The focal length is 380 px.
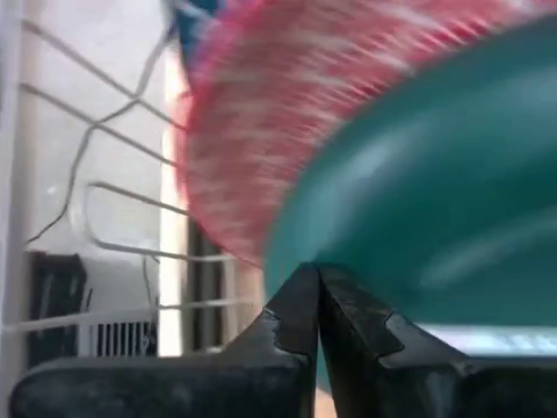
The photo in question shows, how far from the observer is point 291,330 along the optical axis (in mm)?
66

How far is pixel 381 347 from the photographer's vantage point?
0.06 metres

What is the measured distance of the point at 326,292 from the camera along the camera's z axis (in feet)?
0.28

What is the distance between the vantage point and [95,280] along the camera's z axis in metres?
1.13

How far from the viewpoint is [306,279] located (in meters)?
0.09

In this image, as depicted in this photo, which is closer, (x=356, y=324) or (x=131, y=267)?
(x=356, y=324)

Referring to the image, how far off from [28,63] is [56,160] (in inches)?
16.05

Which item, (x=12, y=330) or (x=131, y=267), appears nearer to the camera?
(x=12, y=330)

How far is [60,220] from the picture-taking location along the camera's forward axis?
1188 mm

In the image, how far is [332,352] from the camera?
8.6 centimetres

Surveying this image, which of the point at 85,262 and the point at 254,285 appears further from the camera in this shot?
the point at 85,262

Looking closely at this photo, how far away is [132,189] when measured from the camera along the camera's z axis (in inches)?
46.76

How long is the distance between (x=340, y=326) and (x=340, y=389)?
0.048ft

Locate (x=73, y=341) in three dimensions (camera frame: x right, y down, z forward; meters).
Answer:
(-0.571, 0.371, 1.047)

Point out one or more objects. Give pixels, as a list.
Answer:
- teal dish [397,267]
- red-patterned plate [293,116]

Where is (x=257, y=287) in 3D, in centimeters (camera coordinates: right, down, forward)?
(-1.3, 4.9, 23.6)

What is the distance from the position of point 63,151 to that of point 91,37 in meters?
0.43

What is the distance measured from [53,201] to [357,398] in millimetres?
1361
